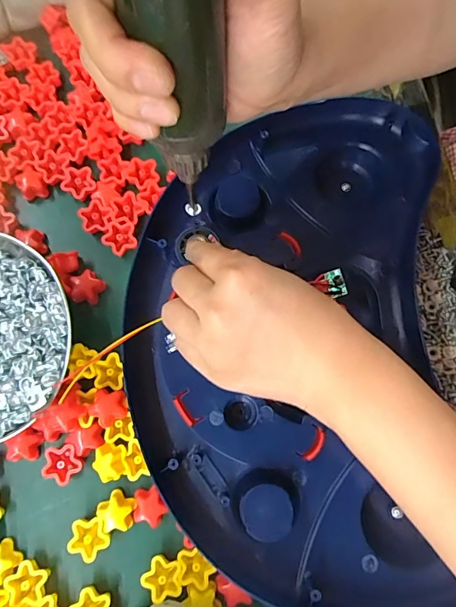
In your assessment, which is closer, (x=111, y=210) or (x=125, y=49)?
(x=125, y=49)

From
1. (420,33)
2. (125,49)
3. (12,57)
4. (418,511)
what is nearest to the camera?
(125,49)

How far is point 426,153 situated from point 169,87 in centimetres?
22.7

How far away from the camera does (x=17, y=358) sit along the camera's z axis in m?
0.27

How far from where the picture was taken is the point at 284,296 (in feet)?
0.67

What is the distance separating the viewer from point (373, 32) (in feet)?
0.71

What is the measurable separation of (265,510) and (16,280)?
217mm

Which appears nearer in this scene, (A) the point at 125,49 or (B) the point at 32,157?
(A) the point at 125,49

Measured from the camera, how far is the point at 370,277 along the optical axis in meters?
0.29

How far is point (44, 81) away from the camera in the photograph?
1.116ft

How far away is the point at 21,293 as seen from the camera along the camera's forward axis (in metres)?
0.28

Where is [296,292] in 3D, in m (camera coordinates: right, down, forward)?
(0.035, -0.006, 0.208)

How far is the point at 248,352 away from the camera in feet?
0.67

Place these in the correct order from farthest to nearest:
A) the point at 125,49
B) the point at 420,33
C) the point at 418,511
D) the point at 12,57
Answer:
the point at 12,57 → the point at 420,33 → the point at 418,511 → the point at 125,49

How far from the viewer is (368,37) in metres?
0.22

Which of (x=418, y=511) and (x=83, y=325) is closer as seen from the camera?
(x=418, y=511)

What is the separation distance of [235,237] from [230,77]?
5.00 inches

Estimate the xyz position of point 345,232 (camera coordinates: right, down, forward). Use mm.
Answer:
(86, -53, 304)

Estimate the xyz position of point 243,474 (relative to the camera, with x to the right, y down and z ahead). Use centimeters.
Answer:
(1.0, 11.2, 26.9)

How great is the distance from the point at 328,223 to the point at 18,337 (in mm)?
231

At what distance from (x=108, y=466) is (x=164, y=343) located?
0.09 m

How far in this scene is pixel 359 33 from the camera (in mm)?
212

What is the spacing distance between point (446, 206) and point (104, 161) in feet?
0.92
